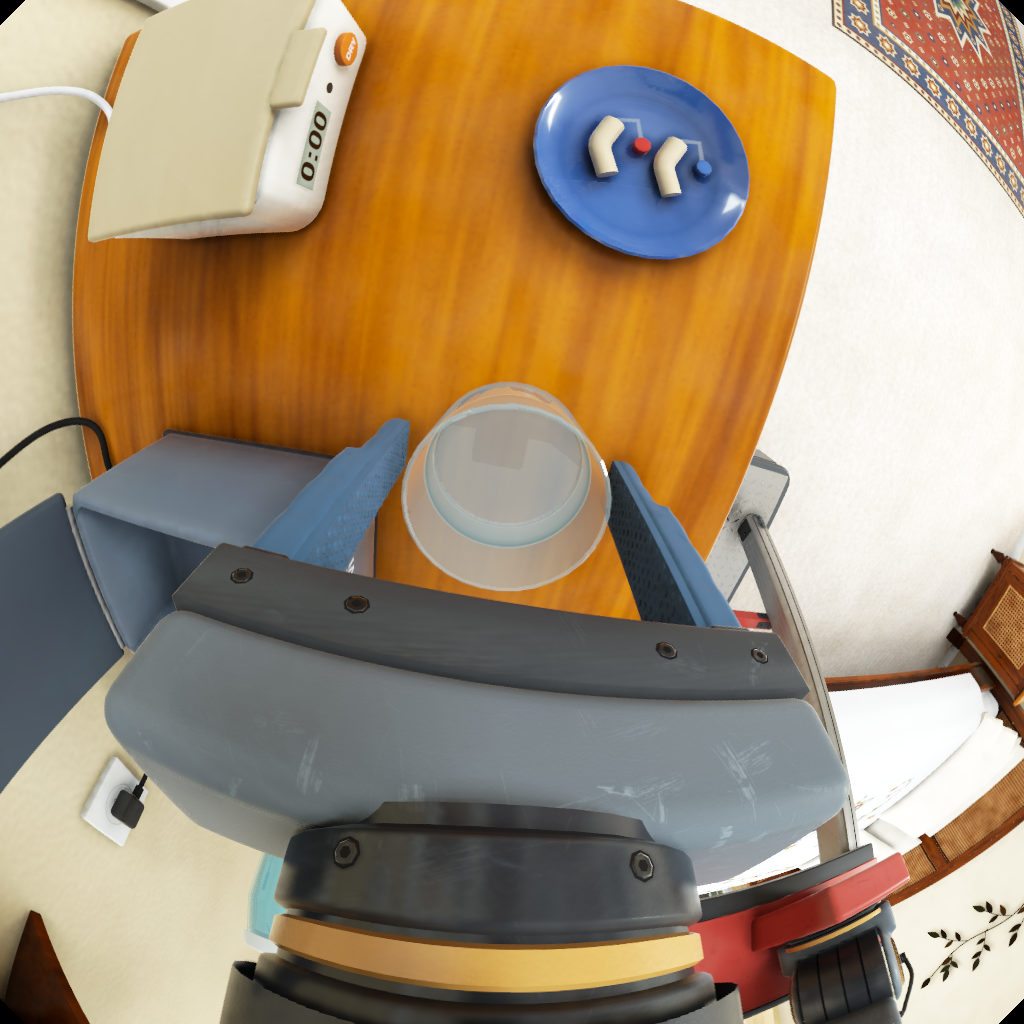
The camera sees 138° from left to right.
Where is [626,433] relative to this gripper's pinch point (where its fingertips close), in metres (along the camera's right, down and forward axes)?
(0.060, -0.015, 0.001)

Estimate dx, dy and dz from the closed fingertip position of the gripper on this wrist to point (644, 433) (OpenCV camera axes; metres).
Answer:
(0.070, -0.015, 0.001)

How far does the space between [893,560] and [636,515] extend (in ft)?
6.35

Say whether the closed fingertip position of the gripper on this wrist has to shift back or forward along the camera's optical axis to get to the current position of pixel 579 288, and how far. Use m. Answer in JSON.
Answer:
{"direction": "back", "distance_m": 0.032}

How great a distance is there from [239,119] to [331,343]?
0.12m

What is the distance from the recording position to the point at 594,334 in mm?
185

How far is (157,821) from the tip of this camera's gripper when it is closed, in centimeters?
59.9

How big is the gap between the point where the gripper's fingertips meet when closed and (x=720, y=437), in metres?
0.12

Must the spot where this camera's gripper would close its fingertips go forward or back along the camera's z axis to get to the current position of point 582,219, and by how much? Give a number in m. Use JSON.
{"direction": "back", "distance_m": 0.057}

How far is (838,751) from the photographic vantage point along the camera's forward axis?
514 millimetres

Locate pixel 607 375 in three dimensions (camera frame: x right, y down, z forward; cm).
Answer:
(4.6, -6.6, 19.4)

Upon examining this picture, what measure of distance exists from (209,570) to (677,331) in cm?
20.5

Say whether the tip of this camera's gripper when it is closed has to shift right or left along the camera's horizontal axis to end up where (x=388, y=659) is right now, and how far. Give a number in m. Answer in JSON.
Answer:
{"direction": "left", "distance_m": 0.018}

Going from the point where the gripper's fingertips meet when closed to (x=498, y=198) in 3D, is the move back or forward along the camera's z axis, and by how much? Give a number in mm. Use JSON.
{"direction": "back", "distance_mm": 52}

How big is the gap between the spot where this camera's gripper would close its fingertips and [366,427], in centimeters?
7.5

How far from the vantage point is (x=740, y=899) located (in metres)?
0.33

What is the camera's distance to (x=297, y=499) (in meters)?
0.12

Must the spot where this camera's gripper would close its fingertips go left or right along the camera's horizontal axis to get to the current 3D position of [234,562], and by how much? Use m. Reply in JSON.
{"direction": "left", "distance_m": 0.053}

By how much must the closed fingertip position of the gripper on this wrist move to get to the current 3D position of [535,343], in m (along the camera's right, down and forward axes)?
(0.013, -0.054, -0.019)

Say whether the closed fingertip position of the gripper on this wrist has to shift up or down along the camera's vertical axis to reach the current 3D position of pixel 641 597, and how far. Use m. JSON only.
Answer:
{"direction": "down", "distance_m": 0.054}
